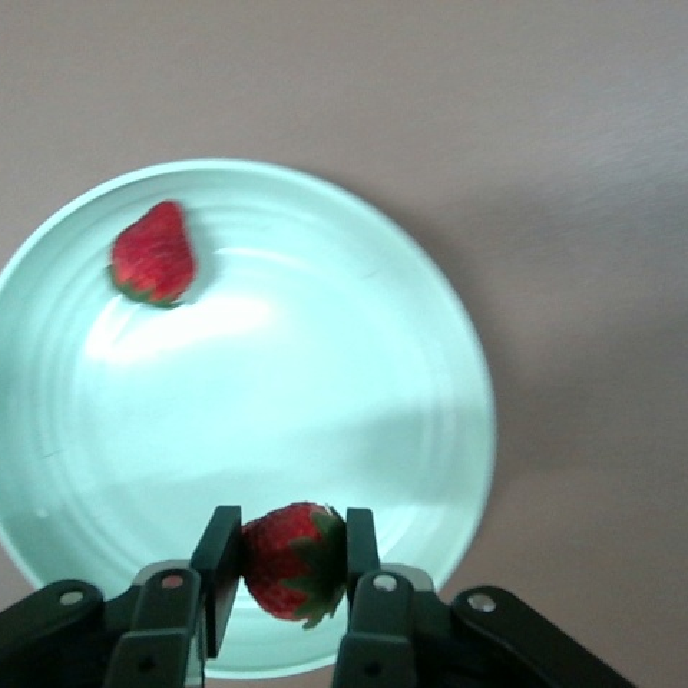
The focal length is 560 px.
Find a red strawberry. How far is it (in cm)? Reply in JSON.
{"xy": [152, 268], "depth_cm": 19.5}
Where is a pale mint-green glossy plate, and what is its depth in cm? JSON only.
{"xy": [317, 371], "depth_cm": 22.0}
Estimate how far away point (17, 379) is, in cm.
21.8
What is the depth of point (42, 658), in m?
0.097
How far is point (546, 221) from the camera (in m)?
0.209
